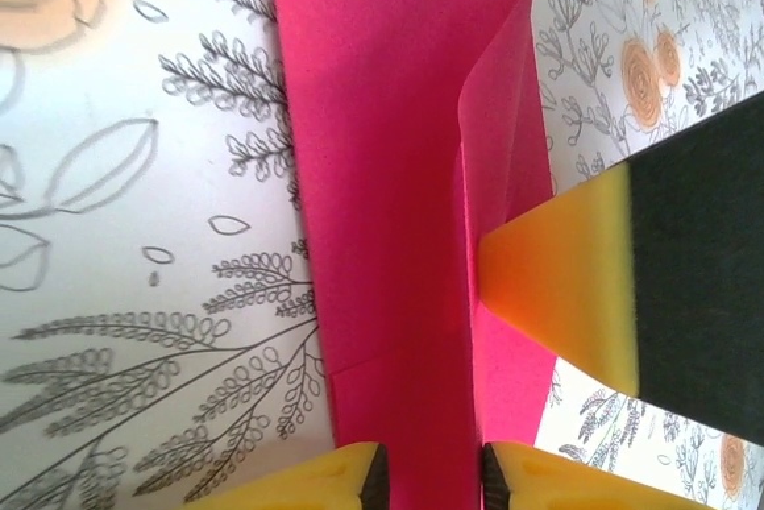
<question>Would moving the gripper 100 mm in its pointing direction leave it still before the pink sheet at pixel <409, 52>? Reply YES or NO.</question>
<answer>NO</answer>
